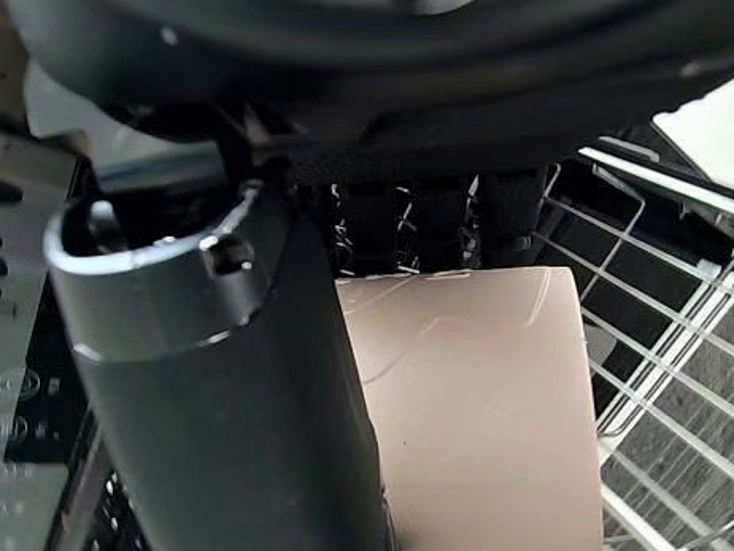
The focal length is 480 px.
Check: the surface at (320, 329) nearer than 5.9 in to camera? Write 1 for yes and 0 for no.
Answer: 1
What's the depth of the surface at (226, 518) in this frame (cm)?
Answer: Roughly 6.8 cm.
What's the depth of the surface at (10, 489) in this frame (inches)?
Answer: Roughly 8.5 in.
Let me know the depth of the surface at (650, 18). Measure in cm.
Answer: Roughly 4.9 cm.
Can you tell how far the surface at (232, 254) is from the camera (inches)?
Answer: Roughly 2.3 in.
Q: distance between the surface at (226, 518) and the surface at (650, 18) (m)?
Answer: Roughly 0.080 m.
